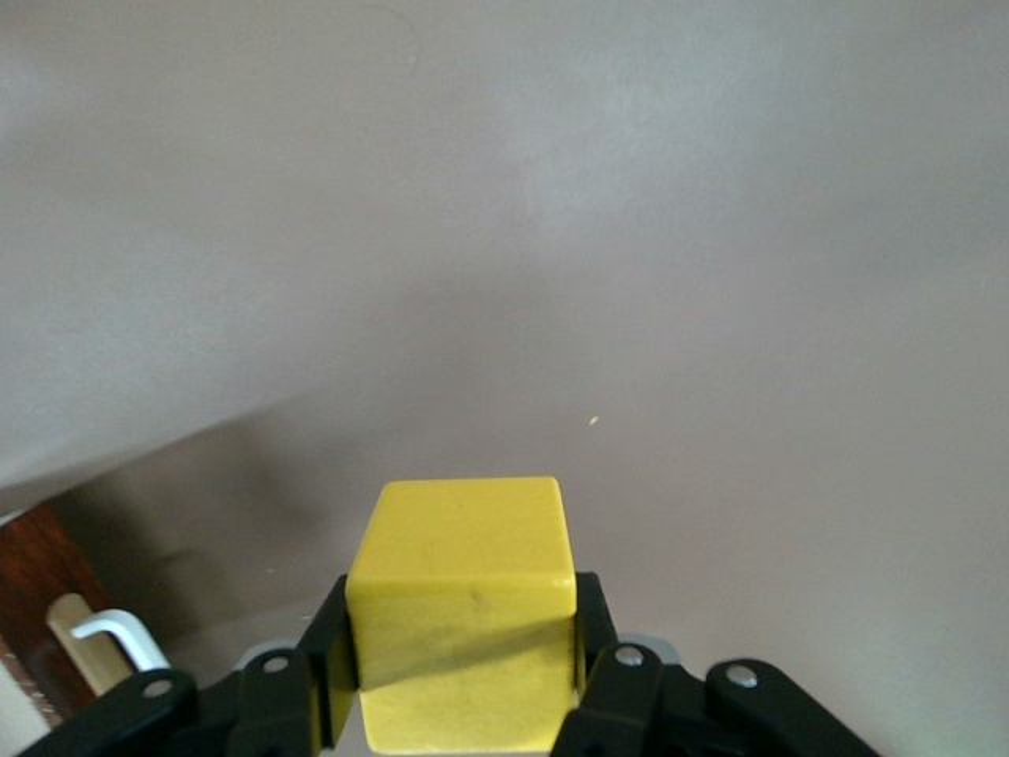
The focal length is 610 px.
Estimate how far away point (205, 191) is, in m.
0.451
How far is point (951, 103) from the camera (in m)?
0.429
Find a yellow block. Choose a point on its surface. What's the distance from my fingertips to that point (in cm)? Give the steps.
Where the fingertips would meet: pixel (468, 603), depth ~ 16.4 cm
Yellow block: pixel (461, 584), depth ~ 12.8 cm
Ahead = object depth - fingertip depth = 12.8 - 16.4 = -3.6 cm
Right of the fingertips ~ 0.1 cm
Down from the fingertips ~ -1.7 cm
Total distance = sqrt(ahead**2 + right**2 + down**2) = sqrt((-3.6)**2 + 0.1**2 + (-1.7)**2) = 4.0 cm
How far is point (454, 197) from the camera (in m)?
0.451
